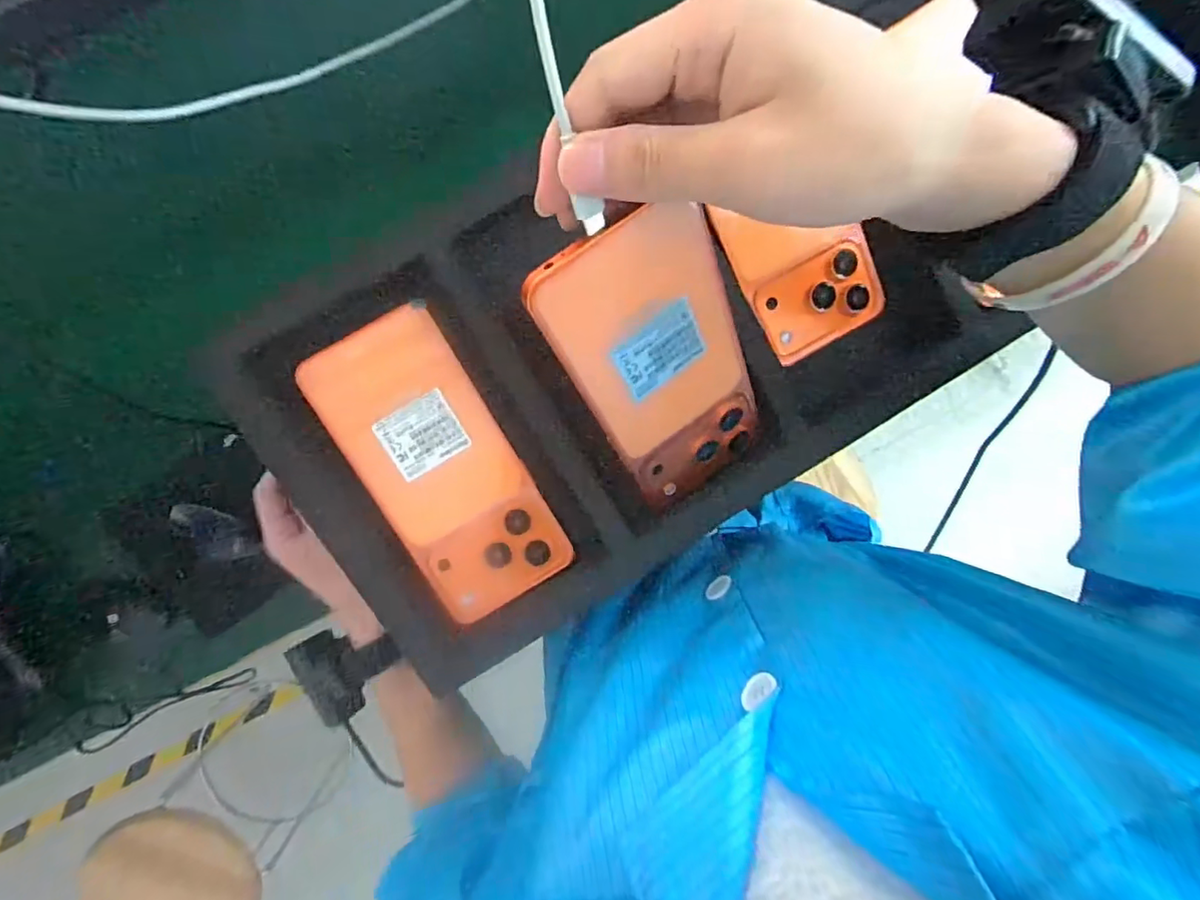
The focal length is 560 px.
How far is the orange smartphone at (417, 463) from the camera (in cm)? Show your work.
Opposite edges: (354, 331), (518, 597)
Real size parallel to the image plane: about 16.7 cm
Size in pixels = sqrt((518 - 354)^2 + (597 - 331)^2) = 312 px
Depth = focal length * real size / size in pixels = 560 * 16.7 / 312 = 30.0 cm
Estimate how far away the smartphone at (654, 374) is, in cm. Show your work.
Opposite edges: (585, 238), (726, 465)
Real size parallel to the image plane: about 12.3 cm
Size in pixels = sqrt((726 - 585)^2 + (465 - 238)^2) = 267 px
Depth = focal length * real size / size in pixels = 560 * 12.3 / 267 = 25.8 cm
